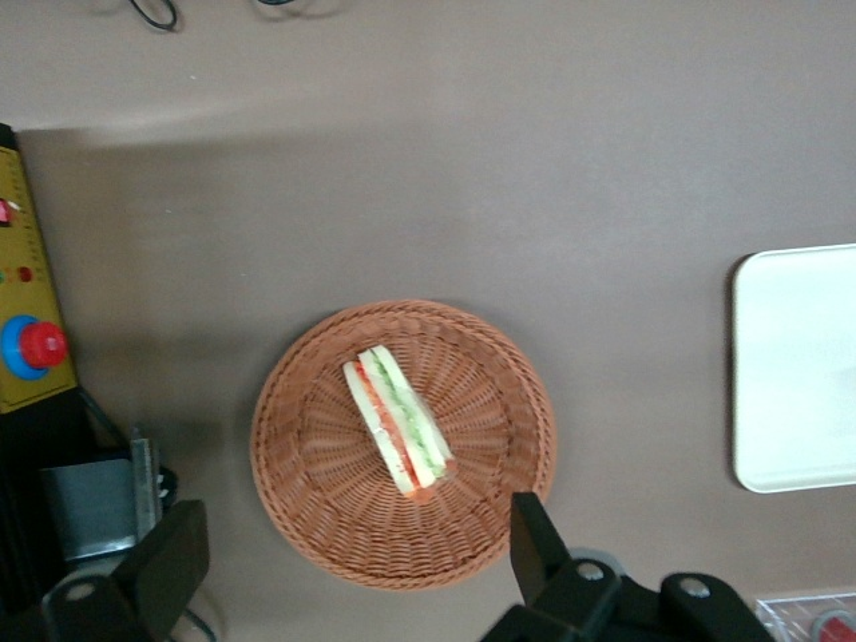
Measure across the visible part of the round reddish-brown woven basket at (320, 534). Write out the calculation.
True size ≈ 29.2 cm
Edges: (313, 561), (490, 325)
Apparent size = sqrt((490 - 313)^2 + (561 - 325)^2) = 295 px
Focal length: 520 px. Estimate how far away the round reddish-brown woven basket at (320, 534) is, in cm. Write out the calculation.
Depth = focal length * true size / apparent size = 520 * 29.2 / 295 = 51.5 cm
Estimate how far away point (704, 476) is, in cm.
57.0
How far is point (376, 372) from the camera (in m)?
0.488
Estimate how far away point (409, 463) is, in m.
0.434
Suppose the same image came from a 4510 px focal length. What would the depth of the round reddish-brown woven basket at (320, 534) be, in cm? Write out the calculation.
Depth = focal length * true size / apparent size = 4510 * 29.2 / 295 = 446.4 cm
